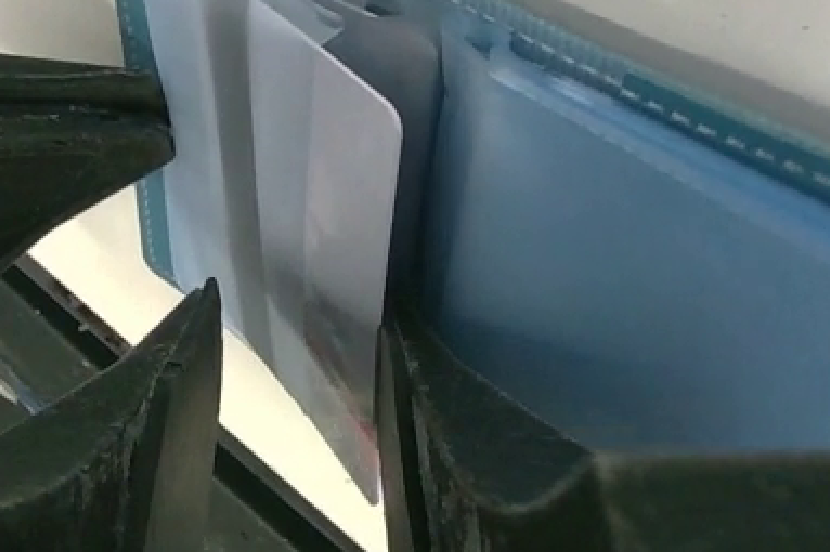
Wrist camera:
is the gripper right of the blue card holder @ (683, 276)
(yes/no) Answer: No
